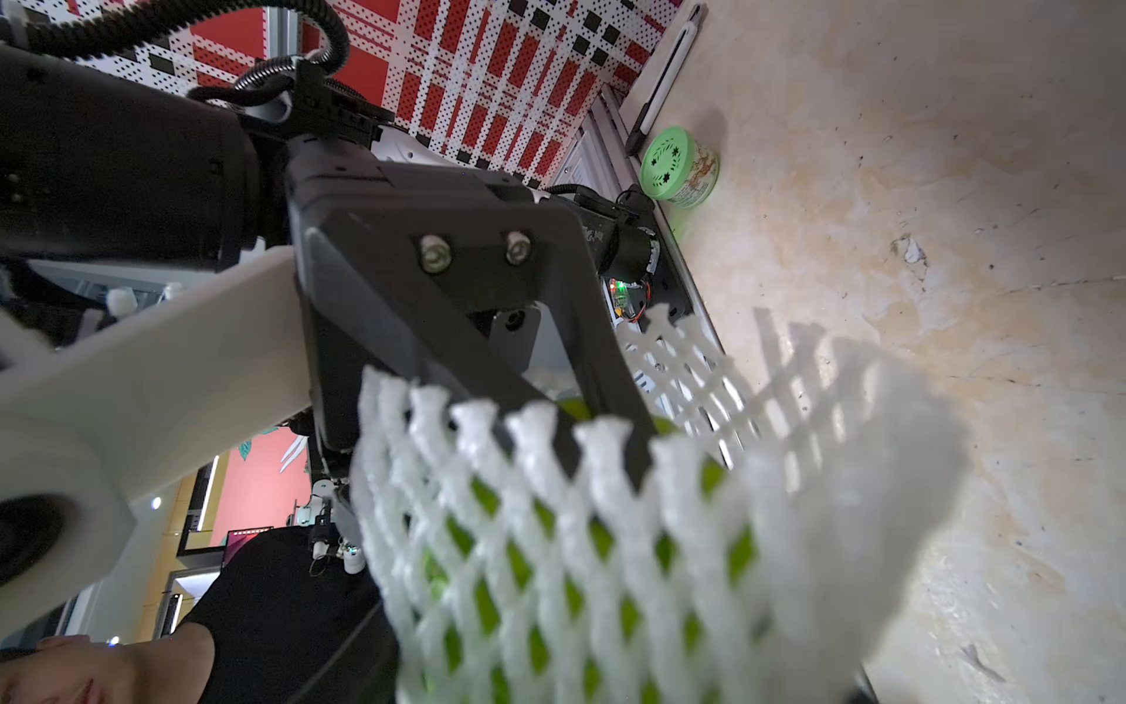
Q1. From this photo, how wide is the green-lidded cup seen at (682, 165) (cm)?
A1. about 8.0 centimeters

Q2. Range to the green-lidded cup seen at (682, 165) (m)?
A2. about 0.389 meters

